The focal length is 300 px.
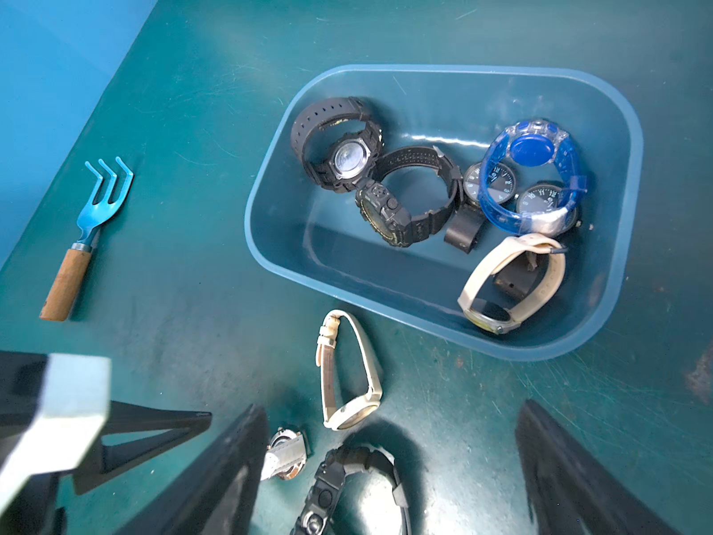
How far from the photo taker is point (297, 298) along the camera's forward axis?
281mm

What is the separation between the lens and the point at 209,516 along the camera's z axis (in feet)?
0.247

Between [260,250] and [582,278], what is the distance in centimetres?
22.2

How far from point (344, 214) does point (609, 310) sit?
20.7cm

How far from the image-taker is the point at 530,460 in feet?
0.283

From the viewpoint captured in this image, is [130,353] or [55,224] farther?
[55,224]

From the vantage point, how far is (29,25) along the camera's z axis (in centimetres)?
46.0

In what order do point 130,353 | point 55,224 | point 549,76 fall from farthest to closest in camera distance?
point 55,224 > point 130,353 > point 549,76

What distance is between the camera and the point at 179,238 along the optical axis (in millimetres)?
365

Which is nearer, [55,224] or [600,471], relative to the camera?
[600,471]

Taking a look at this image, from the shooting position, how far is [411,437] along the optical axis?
214 mm

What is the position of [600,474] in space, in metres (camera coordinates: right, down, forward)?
(0.054, 0.043, 0.063)

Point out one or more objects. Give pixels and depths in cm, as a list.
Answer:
- gold case [286, 454]: 21.7 cm
- blue-grey storage box [272, 184]: 24.9 cm

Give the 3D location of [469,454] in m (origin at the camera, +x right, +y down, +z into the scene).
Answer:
(0.076, 0.116, 0.197)

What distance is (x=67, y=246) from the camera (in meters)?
0.451

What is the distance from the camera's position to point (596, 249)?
7.03 inches

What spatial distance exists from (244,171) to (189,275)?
12.4 cm

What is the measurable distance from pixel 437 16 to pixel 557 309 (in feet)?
0.977
